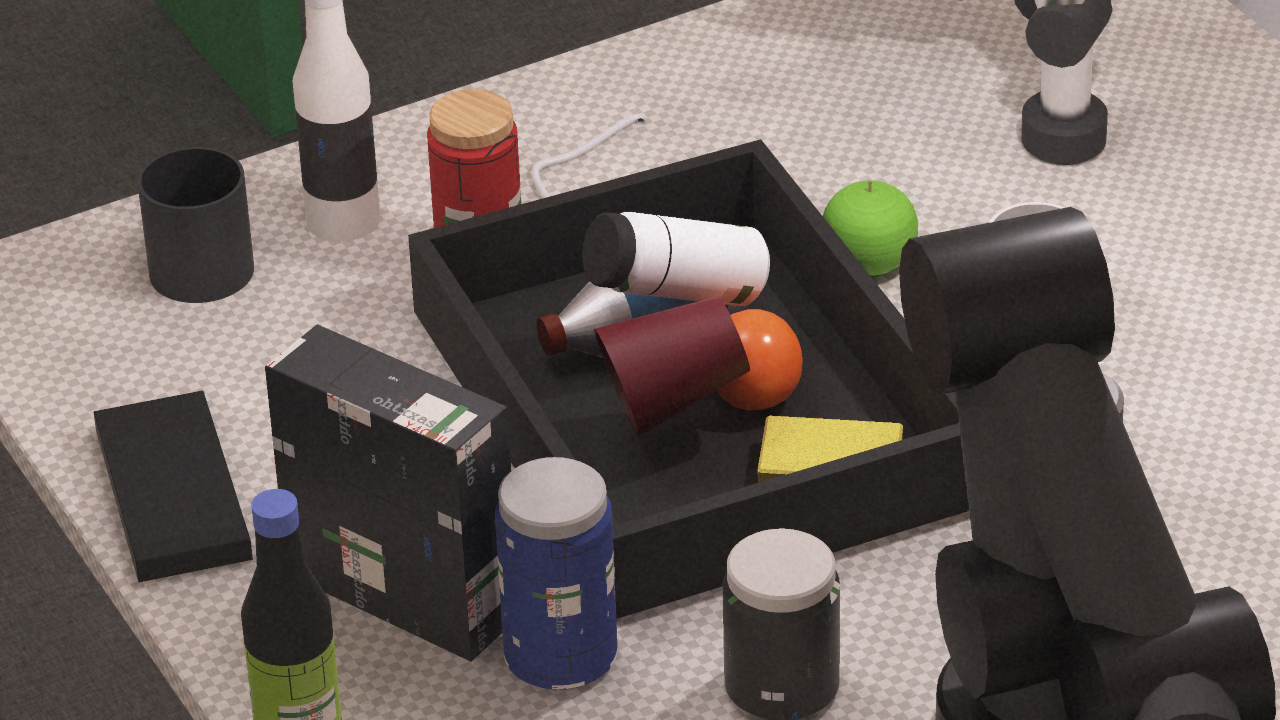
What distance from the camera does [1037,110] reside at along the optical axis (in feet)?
10.987

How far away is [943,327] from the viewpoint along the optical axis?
2649 mm

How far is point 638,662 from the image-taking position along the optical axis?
288.8cm

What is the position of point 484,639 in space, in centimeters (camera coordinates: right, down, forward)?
(-11.0, 19.8, 289.7)

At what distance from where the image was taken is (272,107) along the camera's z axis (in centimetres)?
472.0

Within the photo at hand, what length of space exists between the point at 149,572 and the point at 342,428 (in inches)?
8.83

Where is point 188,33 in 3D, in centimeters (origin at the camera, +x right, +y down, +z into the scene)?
(-54.1, -39.1, 490.5)

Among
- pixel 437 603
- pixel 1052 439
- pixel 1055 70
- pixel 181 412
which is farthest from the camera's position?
pixel 1055 70

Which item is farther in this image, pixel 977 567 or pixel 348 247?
pixel 348 247

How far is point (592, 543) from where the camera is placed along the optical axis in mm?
2791

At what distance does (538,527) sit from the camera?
2.774 metres

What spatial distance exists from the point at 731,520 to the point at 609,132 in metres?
0.572

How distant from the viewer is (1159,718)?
262.9 cm

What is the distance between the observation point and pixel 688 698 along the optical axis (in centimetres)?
285.8

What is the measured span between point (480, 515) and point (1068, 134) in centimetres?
73.4

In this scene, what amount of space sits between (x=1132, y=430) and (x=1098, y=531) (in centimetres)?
42.5

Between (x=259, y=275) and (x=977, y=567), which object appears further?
(x=259, y=275)

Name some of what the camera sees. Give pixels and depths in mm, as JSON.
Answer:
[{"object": "cup", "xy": [671, 359], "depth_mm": 2987}]
